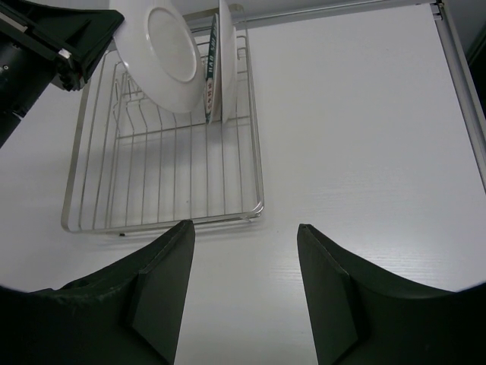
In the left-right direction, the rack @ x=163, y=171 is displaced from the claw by 15.5cm to the left.
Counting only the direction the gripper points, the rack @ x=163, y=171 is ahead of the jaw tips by 31.2cm.
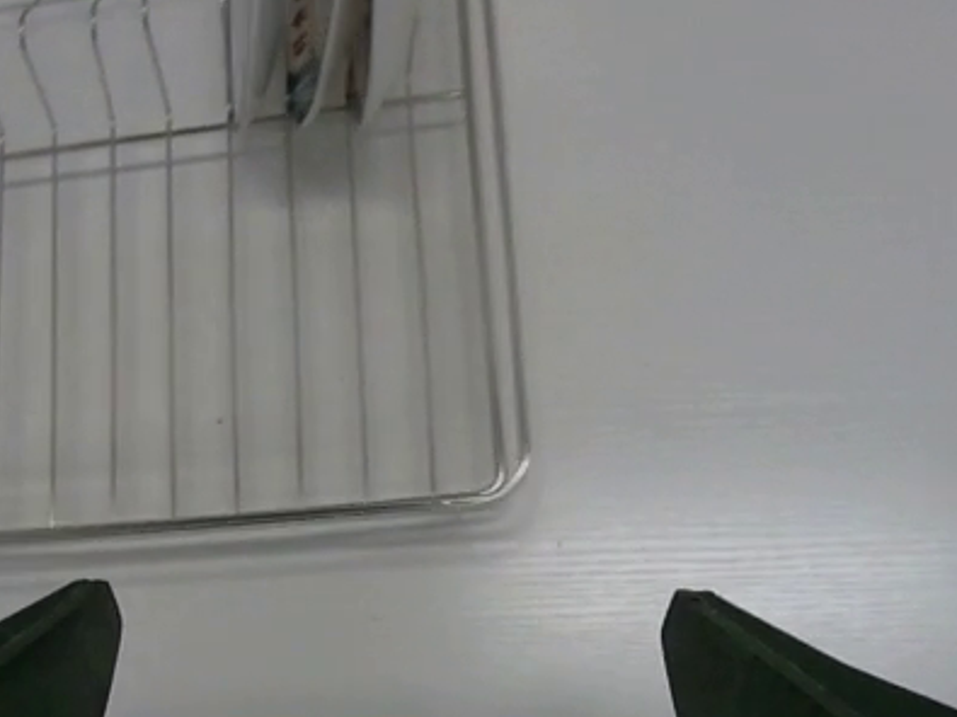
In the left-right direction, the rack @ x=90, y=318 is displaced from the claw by 14.9cm to the left.
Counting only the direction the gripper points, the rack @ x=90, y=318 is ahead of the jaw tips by 29.1cm.
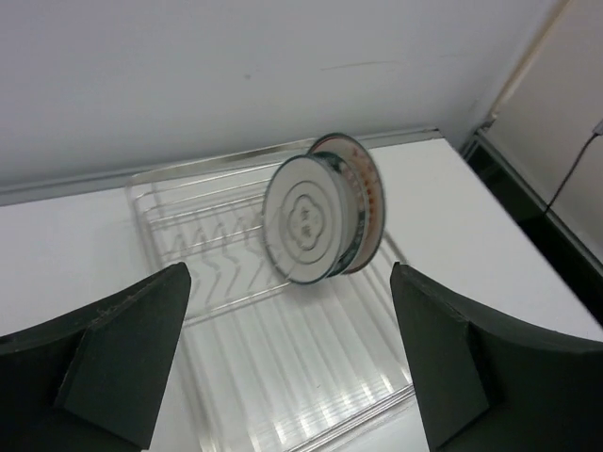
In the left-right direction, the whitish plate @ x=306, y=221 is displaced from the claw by 1.1cm to the right.
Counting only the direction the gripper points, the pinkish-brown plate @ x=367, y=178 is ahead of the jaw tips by 25.7cm.
